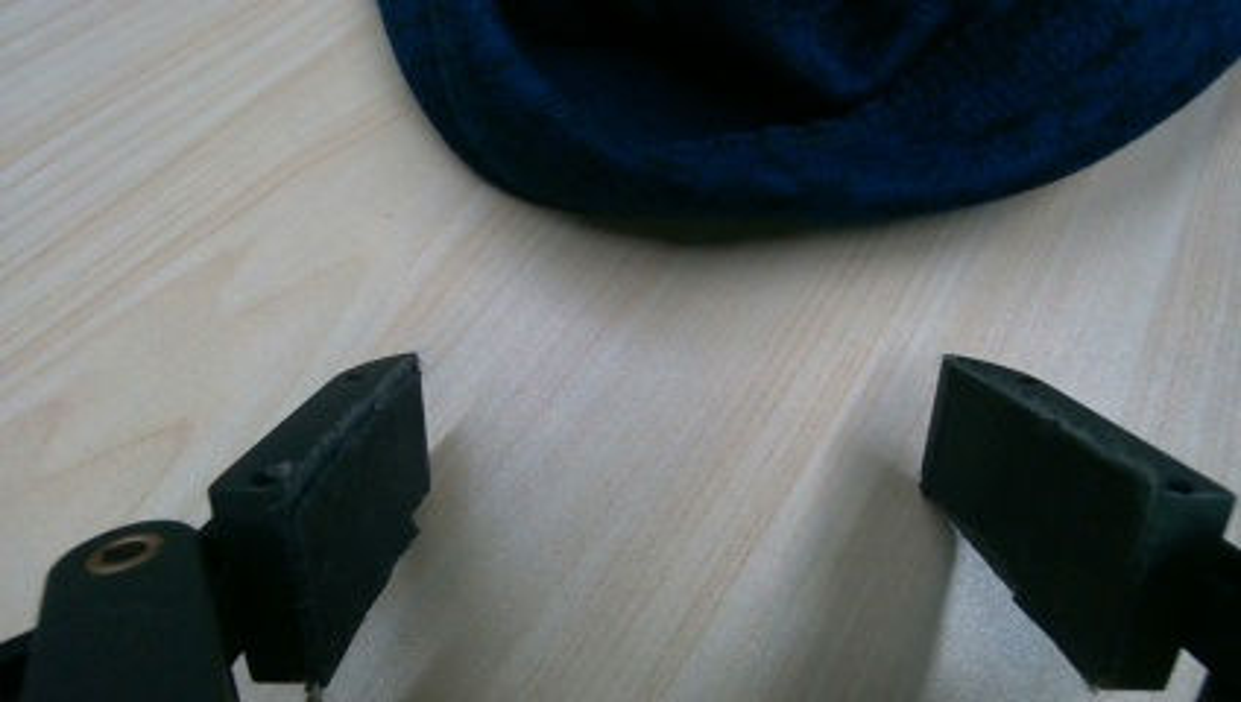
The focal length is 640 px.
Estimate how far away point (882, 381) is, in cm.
11.7
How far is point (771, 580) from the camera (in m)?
0.101
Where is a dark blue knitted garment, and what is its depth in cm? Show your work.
Pixel: (829, 109)
Edges: (428, 111), (1172, 111)
Apparent span = 1172 - 428 = 744 px
Actual span ≈ 15.7 cm
Distance from the camera = focal length * actual span / apparent span = 640 * 15.7 / 744 = 13.5 cm
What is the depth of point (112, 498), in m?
0.106
